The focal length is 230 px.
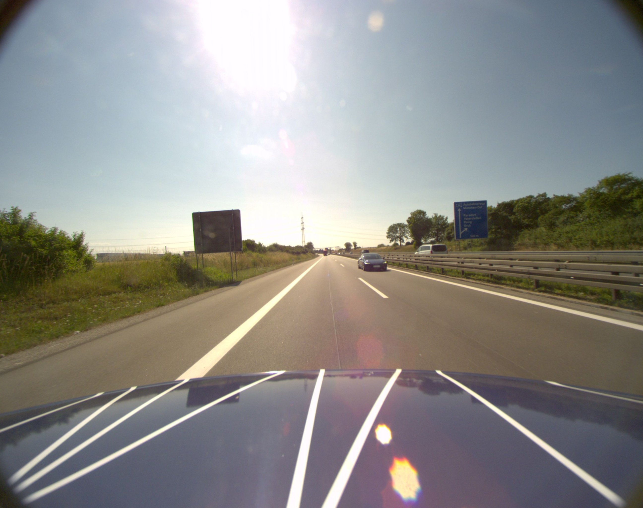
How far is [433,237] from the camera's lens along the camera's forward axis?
198 feet

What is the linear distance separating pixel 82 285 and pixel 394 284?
12374 millimetres

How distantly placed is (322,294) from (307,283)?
347cm

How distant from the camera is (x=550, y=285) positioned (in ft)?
21.6

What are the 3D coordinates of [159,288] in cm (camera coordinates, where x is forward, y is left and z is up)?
(1076, 778, -152)

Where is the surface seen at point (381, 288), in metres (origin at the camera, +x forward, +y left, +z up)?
(10.08, -2.61, -1.40)

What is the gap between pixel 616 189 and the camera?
69.4 ft

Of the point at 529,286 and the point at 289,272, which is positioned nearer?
the point at 529,286

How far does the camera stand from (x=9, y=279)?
6922 mm

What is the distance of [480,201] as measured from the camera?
35563 mm

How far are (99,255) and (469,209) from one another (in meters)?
42.6

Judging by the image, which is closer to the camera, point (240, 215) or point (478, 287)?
point (478, 287)

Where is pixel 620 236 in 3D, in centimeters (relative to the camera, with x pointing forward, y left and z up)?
(1895, -2498, 173)

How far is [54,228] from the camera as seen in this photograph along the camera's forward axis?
25.9ft

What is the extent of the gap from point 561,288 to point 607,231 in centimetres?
2232

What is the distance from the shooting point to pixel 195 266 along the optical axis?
664 inches

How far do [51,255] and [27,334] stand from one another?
3.72m

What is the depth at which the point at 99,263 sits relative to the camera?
10.7 m

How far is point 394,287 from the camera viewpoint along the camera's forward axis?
10067mm

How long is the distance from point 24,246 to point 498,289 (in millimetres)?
16495

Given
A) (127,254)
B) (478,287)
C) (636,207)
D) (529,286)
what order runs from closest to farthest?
(529,286), (478,287), (127,254), (636,207)

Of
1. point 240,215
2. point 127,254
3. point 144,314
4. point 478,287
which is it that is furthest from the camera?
point 240,215

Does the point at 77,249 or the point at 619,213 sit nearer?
the point at 77,249
